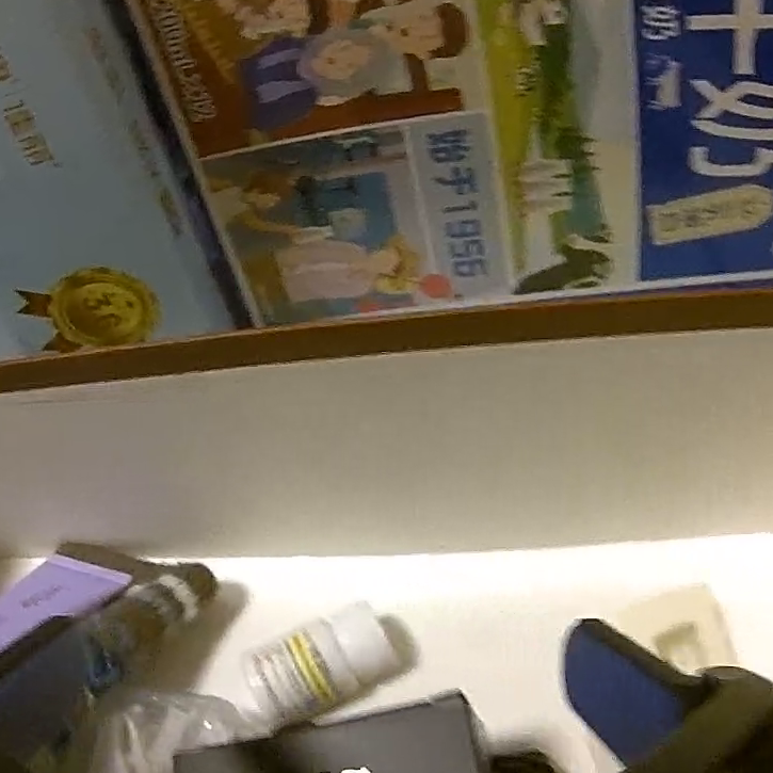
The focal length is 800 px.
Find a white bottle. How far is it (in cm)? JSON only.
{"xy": [335, 658], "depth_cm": 24.9}
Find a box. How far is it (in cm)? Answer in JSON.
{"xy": [513, 51], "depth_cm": 26.7}
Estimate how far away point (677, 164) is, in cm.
29.5
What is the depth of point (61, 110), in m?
0.251
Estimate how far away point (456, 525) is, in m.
0.272
